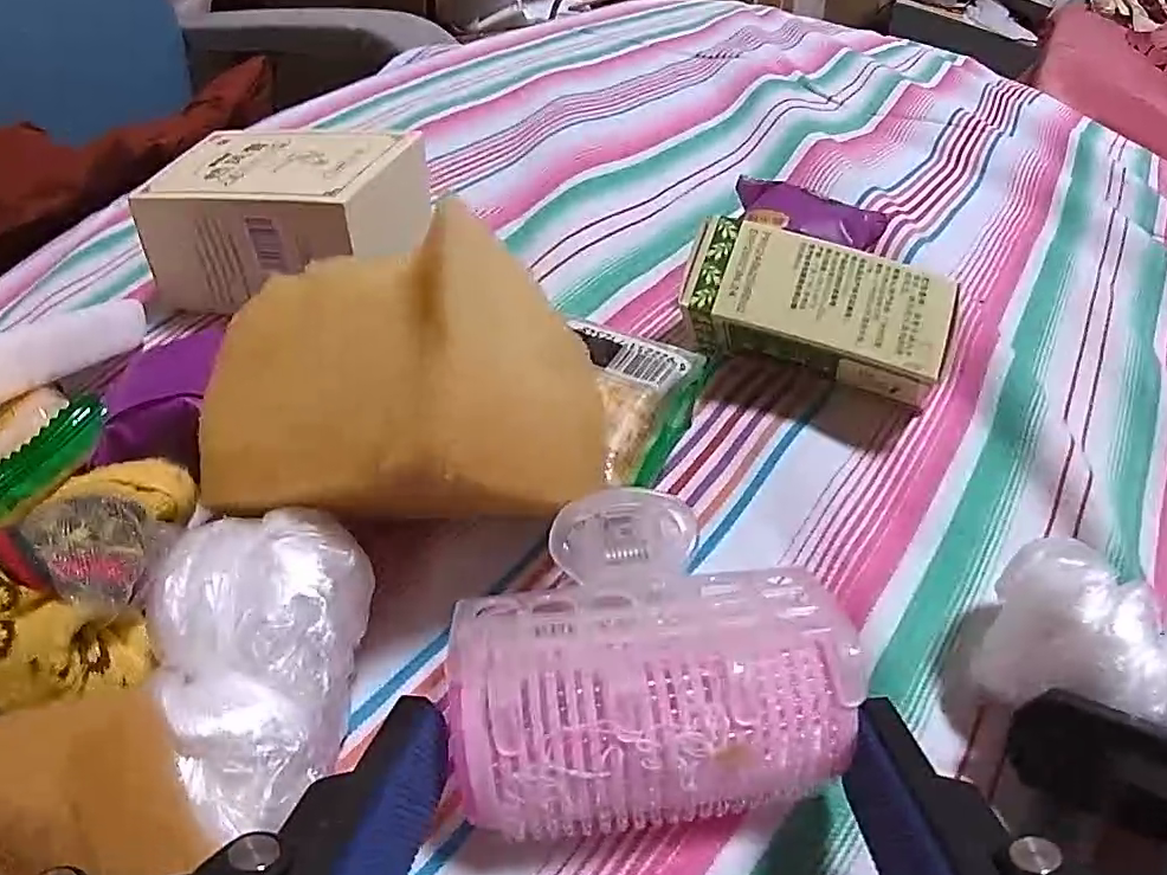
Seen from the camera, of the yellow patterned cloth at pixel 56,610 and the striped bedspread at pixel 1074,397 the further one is the striped bedspread.
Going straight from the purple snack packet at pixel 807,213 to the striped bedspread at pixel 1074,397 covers 106 mm.
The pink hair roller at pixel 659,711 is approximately 66 mm in width.
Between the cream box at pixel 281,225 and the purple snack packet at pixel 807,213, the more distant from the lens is the purple snack packet.
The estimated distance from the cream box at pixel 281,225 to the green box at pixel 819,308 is 158 mm.
